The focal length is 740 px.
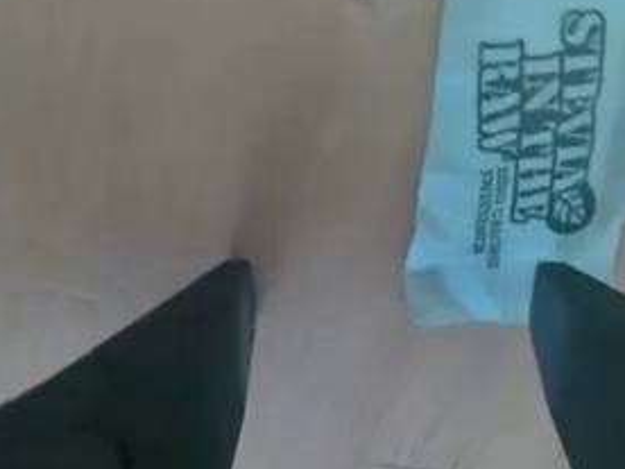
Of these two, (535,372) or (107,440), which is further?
(535,372)

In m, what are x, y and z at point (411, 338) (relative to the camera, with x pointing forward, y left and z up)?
(0.107, -0.014, -0.015)

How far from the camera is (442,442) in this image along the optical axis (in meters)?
0.11

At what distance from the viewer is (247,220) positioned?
0.317ft

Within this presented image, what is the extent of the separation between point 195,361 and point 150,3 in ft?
0.14

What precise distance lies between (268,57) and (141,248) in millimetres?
30

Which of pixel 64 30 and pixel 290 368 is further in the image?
pixel 290 368

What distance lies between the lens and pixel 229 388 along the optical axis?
9.9 centimetres

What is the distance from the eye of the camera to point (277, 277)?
101 millimetres

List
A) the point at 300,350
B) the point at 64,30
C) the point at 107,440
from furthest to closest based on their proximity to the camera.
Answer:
the point at 300,350
the point at 64,30
the point at 107,440

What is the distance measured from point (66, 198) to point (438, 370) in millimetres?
58

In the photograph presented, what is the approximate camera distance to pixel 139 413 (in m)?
0.07

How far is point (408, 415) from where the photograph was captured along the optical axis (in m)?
0.11

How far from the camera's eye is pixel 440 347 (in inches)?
4.25

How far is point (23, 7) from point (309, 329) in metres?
0.06

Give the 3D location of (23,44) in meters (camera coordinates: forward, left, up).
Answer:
(0.085, 0.034, 0.022)

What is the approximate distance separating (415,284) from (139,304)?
1.51 inches

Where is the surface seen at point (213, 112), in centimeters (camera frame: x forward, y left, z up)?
(9.1, 1.2, 1.5)

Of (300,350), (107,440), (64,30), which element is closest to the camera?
(107,440)

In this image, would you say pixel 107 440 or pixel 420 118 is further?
pixel 420 118

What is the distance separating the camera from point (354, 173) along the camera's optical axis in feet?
0.32

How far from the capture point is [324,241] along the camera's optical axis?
0.325ft
